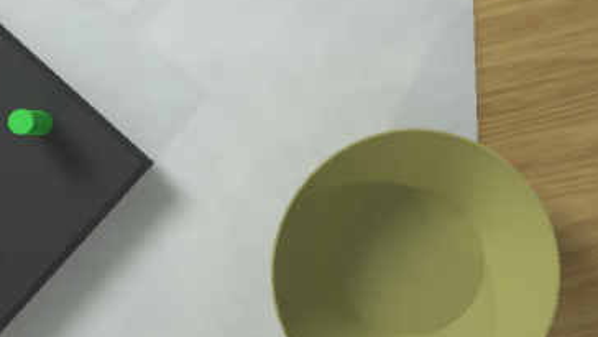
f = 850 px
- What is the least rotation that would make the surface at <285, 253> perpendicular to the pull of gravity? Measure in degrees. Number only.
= 57
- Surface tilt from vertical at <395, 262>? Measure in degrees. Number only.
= 90
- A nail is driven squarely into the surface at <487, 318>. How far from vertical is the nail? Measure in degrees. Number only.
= 53
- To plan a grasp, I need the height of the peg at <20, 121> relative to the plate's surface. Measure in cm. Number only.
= 2.7
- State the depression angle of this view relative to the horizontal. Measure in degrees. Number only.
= 85
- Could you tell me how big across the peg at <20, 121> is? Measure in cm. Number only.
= 1.2
